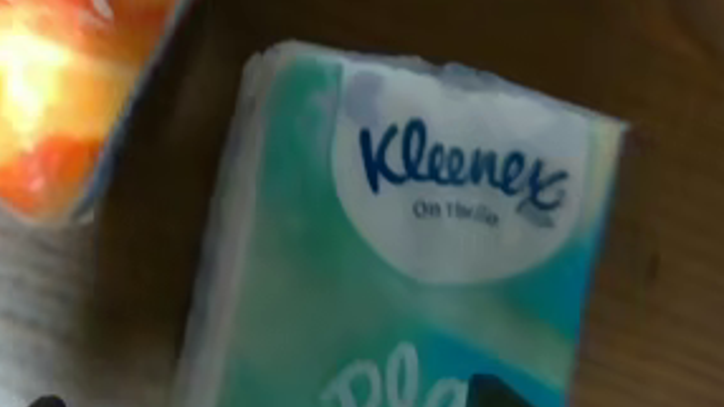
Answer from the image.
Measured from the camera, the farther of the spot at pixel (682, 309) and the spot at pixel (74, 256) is the spot at pixel (682, 309).
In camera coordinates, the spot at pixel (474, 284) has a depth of 10.7 cm.
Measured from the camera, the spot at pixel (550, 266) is 11.1 cm away.
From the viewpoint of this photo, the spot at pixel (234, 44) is 12.6 cm away.
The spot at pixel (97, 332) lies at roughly 12.2 cm from the camera.
